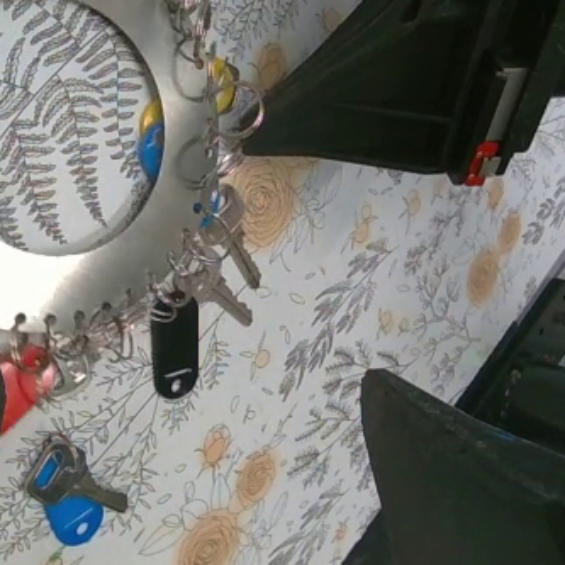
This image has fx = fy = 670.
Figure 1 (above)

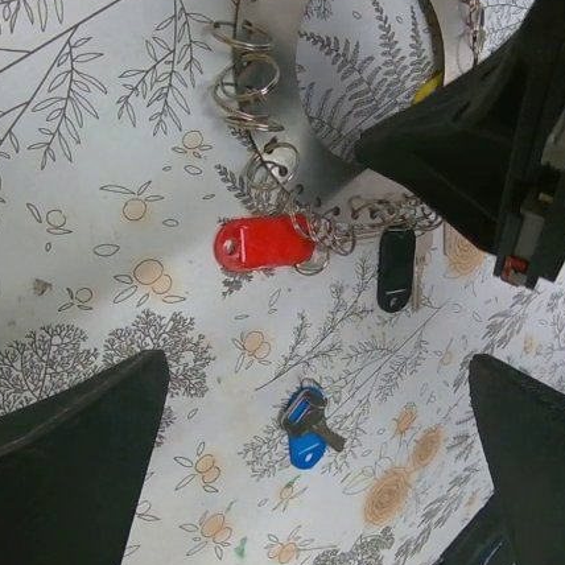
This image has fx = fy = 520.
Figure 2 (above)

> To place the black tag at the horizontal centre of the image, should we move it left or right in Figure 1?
right
